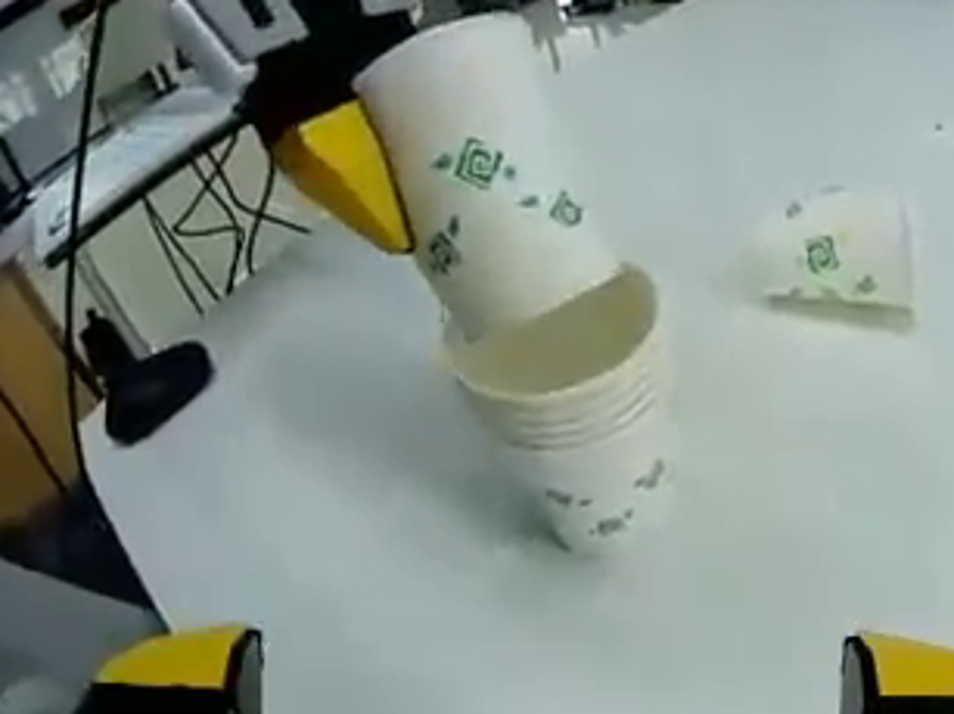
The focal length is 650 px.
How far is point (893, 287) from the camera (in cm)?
29.6
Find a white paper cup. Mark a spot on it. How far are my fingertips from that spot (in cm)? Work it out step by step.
Where the fingertips would meet: pixel (600, 584), depth ≈ 12.8 cm
White paper cup: pixel (504, 243), depth ≈ 17.8 cm
Ahead = object depth − fingertip depth = 17.8 − 12.8 = 5.0 cm
Right of the fingertips ≈ -2.3 cm
Down from the fingertips ≈ -7.6 cm
Total distance = √(ahead² + right² + down²) = √(5.0² + (-2.3)² + (-7.6)²) = 9.4 cm
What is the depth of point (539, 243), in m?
0.180
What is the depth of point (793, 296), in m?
0.353
